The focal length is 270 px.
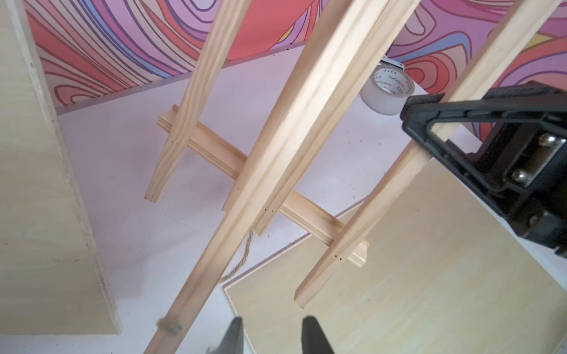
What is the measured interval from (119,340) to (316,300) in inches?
9.61

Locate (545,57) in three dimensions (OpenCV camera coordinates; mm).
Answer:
(468, -200, 504)

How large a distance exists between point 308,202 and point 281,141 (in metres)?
0.138

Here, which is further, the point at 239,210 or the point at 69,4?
the point at 69,4

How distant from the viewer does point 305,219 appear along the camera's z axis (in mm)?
240

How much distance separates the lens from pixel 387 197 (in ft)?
0.659

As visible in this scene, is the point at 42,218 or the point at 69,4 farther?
the point at 69,4

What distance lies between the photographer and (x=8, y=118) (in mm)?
151

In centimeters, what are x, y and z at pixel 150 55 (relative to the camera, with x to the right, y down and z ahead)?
(-26.0, -22.2, 51.9)

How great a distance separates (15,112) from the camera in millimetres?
150

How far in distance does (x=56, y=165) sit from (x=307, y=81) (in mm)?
170

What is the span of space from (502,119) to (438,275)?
32.2 cm

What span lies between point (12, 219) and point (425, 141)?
288 mm

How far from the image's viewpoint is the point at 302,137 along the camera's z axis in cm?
11.1

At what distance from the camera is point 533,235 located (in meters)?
0.154

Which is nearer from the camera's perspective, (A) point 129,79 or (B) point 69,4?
(B) point 69,4

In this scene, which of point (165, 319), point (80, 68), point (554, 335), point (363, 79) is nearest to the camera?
point (165, 319)

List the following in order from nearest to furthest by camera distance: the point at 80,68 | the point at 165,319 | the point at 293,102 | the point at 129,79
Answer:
the point at 293,102
the point at 165,319
the point at 80,68
the point at 129,79

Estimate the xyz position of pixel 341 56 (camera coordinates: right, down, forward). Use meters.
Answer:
(0.022, -0.042, 0.102)

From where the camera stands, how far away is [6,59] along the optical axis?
13.7cm

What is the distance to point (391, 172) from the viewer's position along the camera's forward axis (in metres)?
0.197

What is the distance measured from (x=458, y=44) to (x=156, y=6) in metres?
0.626

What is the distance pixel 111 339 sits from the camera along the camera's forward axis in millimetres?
307
